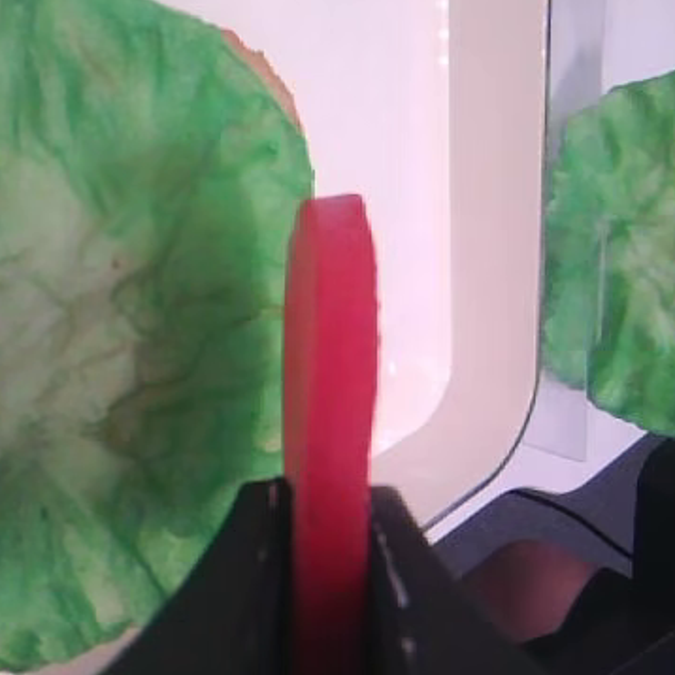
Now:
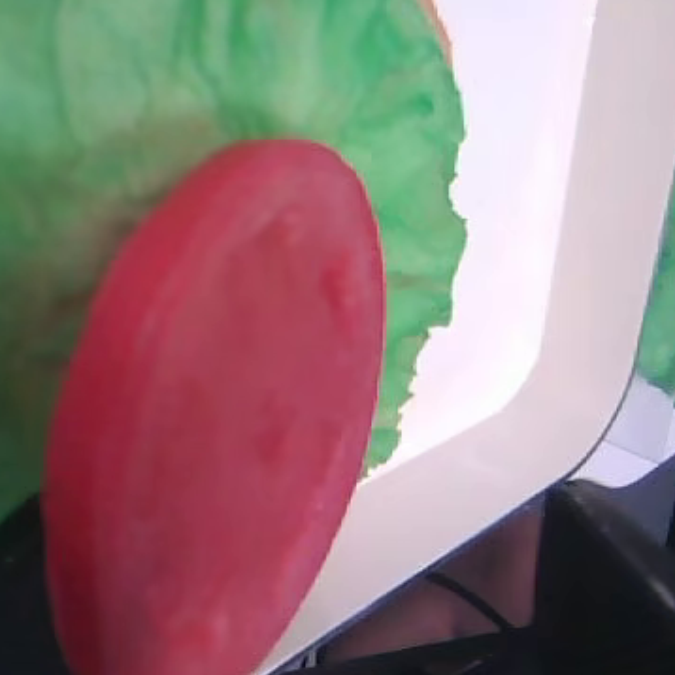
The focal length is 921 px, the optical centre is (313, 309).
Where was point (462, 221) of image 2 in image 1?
hidden
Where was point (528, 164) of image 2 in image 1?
[409, 195]
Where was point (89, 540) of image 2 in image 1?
moved
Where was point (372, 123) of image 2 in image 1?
[221, 173]
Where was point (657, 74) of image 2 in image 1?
[511, 101]
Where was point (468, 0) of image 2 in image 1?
[320, 56]
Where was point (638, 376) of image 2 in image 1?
[551, 382]
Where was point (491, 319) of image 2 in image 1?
[397, 341]
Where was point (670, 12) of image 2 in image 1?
[513, 45]
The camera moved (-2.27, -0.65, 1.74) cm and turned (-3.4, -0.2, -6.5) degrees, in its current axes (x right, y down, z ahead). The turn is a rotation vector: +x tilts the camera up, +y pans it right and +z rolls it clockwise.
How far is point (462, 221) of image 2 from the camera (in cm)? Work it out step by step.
Same point in image 1: hidden, so can't triangulate
Depth by eye ≈ 17.7 cm
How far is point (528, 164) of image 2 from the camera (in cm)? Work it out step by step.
Same point in image 1: (409, 195)
Lens distortion: small
Without the rotation = (409, 195) rotated by (3.4, 0.2, 6.5) degrees = (429, 151)
Parallax in x = 429 - 528 = -99 px
Pixels from centre = 429 - 313 = 116 px
Depth = (focal length · move right - pixels from centre · move ahead) / parallax = (921 · (-2.27) - 116 · 1.74) / (-99) = (-2090.67 - 201.84) / (-99) = -2292.51 / (-99) = 23.2 cm
